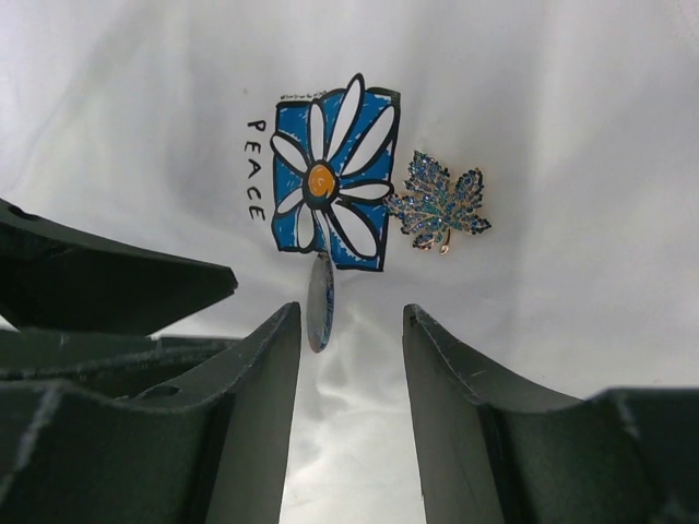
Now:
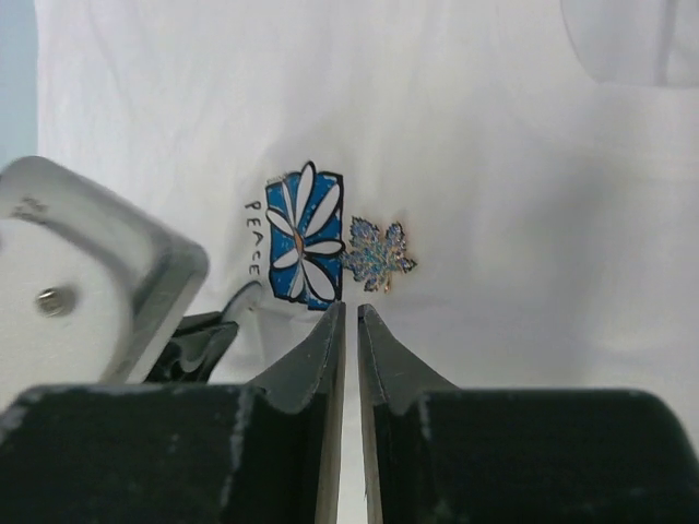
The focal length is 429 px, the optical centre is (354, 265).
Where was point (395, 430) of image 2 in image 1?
on the gripper
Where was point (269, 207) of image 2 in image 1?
[277, 132]
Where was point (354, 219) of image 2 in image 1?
[417, 156]
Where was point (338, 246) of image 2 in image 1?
[385, 189]
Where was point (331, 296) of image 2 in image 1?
[372, 252]
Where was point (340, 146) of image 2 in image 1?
[395, 55]
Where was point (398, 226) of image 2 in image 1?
[476, 174]
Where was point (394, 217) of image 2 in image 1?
[472, 161]
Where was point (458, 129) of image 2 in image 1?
[580, 50]
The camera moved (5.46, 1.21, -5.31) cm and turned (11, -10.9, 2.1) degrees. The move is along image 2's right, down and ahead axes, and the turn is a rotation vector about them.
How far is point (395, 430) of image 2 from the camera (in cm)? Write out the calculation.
Match in image 1: it moves with the camera, so can't triangulate
Estimated depth ≈ 4.6 cm
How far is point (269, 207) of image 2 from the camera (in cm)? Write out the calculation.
Match in image 1: (277, 132)
Lens distortion: small
Without the rotation = (277, 132) rotated by (-11, 10.9, -2.1) degrees = (358, 221)
Parallax in x = 358 - 269 = 89 px
Pixels from centre = 358 - 354 = 4 px
Depth = (focal length * move right - pixels from centre * move ahead) / parallax = (429 * 5.46 - 4 * (-5.31)) / 89 = (2342.34 - (-21.24)) / 89 = 2363.58 / 89 = 26.6 cm
